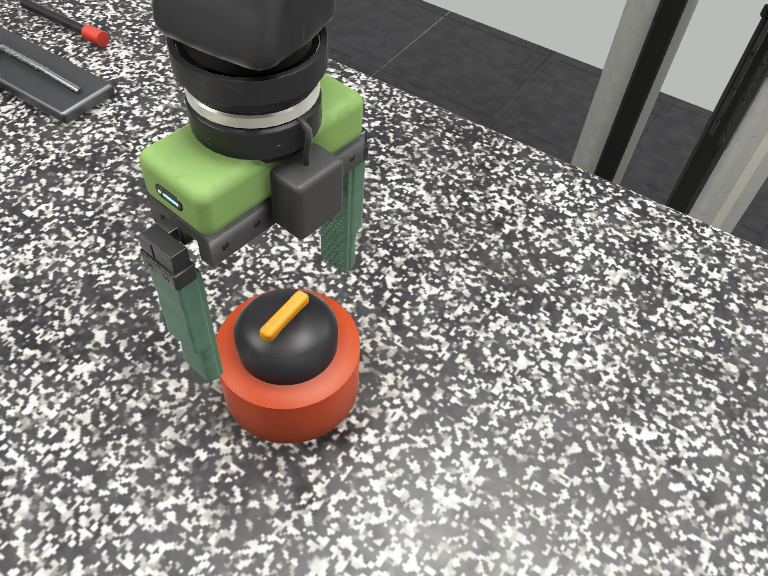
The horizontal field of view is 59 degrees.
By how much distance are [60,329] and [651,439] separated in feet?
1.55

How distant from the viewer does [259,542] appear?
45.2cm

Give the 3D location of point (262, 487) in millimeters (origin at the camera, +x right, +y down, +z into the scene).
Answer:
(-85, 140, 476)

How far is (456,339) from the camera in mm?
563

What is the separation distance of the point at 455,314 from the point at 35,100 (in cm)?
49.5

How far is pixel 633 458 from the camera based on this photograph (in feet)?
1.65

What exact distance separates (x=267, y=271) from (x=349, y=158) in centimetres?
24.4

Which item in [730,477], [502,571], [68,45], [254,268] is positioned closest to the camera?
[502,571]

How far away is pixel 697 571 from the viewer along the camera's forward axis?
17.90 inches

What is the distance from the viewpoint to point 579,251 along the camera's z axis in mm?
632

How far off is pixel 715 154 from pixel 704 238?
0.54 m

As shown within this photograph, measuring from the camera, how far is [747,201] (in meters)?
1.18

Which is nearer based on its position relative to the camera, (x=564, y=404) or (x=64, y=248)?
(x=564, y=404)

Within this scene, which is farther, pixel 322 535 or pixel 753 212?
pixel 753 212

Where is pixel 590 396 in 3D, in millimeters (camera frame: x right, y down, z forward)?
(163, 85, 535)

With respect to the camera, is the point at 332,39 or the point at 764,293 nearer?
the point at 764,293

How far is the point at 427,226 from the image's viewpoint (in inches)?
25.27

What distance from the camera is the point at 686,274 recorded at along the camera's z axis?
0.62m

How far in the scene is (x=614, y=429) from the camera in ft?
1.70

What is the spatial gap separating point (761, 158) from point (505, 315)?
0.76 metres

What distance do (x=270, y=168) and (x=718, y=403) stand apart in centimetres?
41.1

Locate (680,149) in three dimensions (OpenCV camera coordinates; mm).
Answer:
(962, -449, 2206)

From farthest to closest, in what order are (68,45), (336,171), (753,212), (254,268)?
(753,212) → (68,45) → (254,268) → (336,171)
